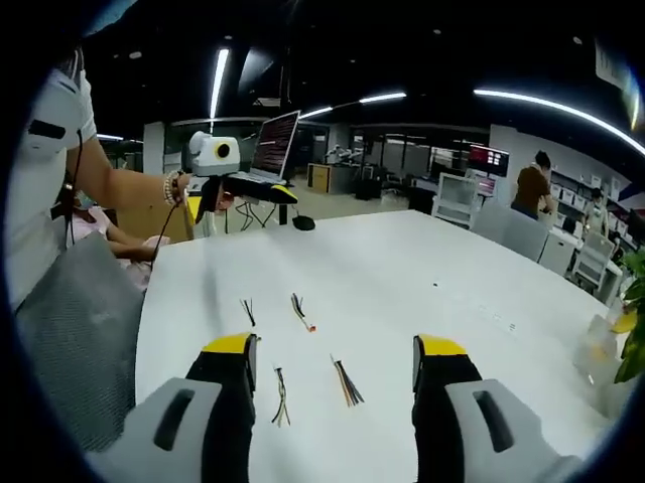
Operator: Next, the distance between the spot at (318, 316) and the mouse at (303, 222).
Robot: Going straight from the spot at (318, 316) to the mouse at (303, 222) covers 41.7 cm.
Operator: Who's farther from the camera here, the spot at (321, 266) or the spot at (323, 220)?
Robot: Of the spot at (321, 266) and the spot at (323, 220), the camera is farther from the spot at (323, 220).
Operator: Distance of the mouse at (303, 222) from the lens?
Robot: The mouse at (303, 222) sits 70.3 cm from the camera.
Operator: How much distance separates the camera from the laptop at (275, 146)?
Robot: The laptop at (275, 146) sits 68.5 cm from the camera.
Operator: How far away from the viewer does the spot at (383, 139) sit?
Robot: In camera coordinates, the spot at (383, 139) has a depth of 513.9 cm.
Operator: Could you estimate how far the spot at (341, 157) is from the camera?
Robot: Relative to the camera, the spot at (341, 157) sits at a depth of 527.2 cm.
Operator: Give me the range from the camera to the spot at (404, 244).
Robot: The z-distance from the camera to the spot at (404, 244) is 66.0 cm.
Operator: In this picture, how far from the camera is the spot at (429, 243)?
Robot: The z-distance from the camera to the spot at (429, 243) is 68.6 cm.
